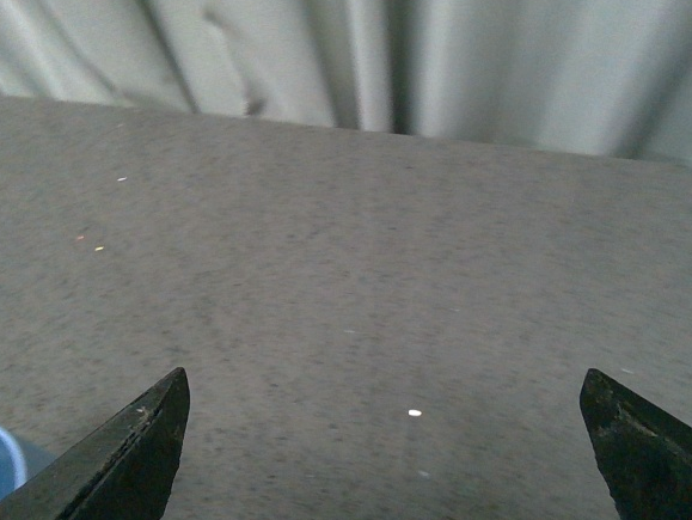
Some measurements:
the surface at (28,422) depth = 12 inches
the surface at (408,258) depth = 15 inches
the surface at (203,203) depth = 17 inches
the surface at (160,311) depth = 14 inches
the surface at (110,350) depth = 13 inches
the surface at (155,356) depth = 13 inches
